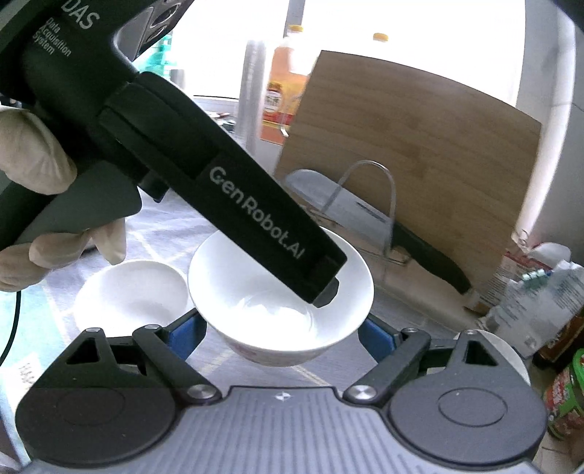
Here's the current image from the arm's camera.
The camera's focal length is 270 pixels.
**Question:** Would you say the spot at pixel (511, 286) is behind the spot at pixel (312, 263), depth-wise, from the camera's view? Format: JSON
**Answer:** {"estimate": true}

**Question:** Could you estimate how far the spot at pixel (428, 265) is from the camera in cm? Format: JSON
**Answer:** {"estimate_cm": 29.6}

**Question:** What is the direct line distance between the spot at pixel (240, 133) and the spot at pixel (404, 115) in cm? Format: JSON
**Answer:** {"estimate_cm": 26.3}

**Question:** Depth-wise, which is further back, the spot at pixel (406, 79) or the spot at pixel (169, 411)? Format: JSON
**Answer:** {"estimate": "spot at pixel (406, 79)"}

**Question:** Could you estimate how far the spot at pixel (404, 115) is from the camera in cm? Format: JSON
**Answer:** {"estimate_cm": 30.1}

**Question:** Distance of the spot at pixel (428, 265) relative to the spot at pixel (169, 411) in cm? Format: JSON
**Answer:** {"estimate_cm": 32.0}

